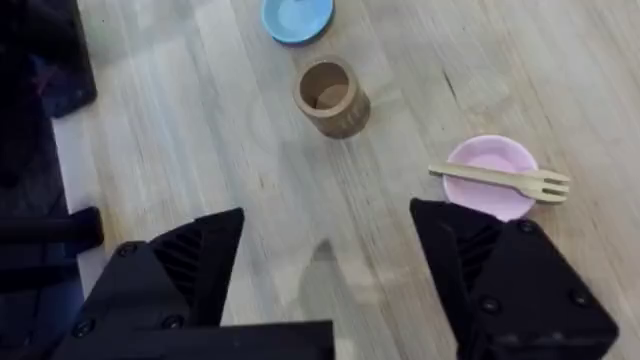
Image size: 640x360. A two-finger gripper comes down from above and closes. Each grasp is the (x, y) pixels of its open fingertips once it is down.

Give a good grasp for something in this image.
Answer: [[296, 121], [369, 79]]

